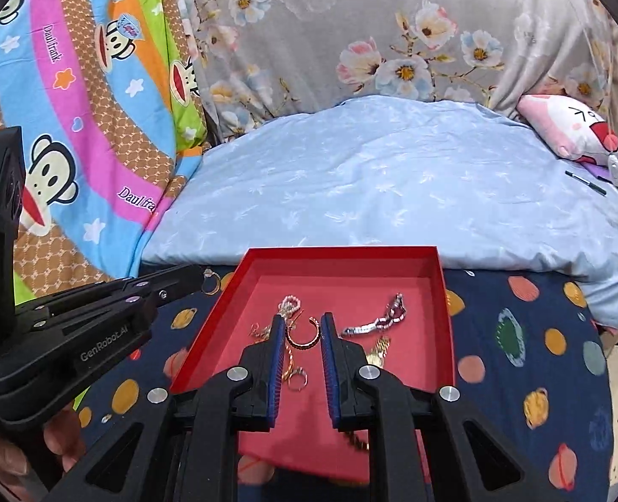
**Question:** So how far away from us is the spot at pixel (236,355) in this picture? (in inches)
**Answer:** 10.7 in

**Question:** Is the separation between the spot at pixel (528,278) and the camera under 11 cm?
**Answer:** No

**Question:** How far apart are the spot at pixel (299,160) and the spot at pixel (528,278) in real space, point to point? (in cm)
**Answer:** 53.5 cm

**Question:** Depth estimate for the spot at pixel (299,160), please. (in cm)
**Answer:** 60.9 cm

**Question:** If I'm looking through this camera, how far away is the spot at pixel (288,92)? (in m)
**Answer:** 0.914 m

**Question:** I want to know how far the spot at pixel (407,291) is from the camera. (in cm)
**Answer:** 29.3 cm

